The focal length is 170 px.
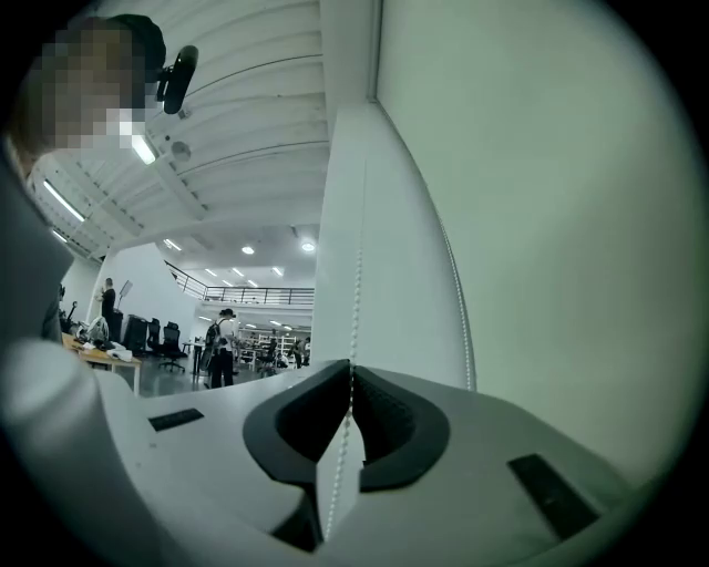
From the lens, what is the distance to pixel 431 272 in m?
0.256

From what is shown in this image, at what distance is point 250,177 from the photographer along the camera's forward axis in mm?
1387

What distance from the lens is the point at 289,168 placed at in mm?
1352

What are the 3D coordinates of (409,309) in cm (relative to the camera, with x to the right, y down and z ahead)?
(8.8, 3.9, 23.6)

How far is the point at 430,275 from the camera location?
255mm

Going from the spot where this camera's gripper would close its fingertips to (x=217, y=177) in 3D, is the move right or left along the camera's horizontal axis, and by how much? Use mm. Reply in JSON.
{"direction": "left", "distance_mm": 1368}

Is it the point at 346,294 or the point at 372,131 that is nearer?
the point at 346,294

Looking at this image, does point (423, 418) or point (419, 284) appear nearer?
point (423, 418)

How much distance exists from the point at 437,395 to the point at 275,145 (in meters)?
1.746

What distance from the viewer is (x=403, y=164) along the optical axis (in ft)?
1.219

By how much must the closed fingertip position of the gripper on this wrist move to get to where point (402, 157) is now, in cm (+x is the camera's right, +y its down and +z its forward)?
(15.4, -39.8, 27.9)

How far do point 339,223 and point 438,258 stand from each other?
0.613 feet

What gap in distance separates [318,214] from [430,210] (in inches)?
63.14

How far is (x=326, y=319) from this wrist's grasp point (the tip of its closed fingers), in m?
0.129

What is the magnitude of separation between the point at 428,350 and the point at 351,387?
0.164m

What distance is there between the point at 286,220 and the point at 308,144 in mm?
818

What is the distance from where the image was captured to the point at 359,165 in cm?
37.0

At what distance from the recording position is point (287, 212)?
5.590ft

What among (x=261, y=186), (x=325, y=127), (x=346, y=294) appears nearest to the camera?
(x=346, y=294)

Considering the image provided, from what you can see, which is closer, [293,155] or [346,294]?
[346,294]

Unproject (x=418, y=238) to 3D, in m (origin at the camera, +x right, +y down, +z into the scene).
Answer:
(0.124, -0.079, 0.282)

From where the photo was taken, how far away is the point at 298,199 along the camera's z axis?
5.565 feet

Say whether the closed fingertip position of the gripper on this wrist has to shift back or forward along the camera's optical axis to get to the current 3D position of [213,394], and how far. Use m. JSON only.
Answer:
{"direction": "back", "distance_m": 0.051}

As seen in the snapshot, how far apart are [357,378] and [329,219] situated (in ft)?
0.904

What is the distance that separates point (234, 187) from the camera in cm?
146.3

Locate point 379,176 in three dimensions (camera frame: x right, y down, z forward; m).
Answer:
(0.071, -0.250, 0.351)

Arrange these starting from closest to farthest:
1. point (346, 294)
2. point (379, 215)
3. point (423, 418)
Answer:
point (423, 418), point (346, 294), point (379, 215)
